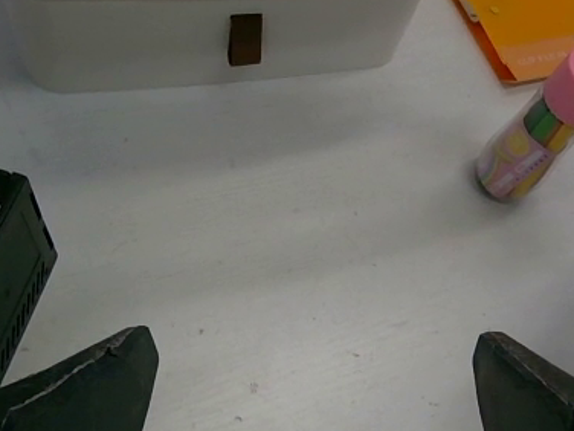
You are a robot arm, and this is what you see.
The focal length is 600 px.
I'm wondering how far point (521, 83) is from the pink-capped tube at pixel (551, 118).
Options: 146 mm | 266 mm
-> 146 mm
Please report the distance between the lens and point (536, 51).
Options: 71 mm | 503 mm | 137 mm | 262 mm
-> 503 mm
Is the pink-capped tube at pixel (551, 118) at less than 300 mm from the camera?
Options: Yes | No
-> No
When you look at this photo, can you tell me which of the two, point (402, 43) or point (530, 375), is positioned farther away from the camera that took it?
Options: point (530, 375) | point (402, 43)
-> point (402, 43)
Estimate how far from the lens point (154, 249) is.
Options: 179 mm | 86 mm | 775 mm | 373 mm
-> 373 mm
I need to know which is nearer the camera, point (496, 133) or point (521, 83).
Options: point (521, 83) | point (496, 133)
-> point (496, 133)
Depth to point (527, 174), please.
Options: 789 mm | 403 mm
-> 403 mm
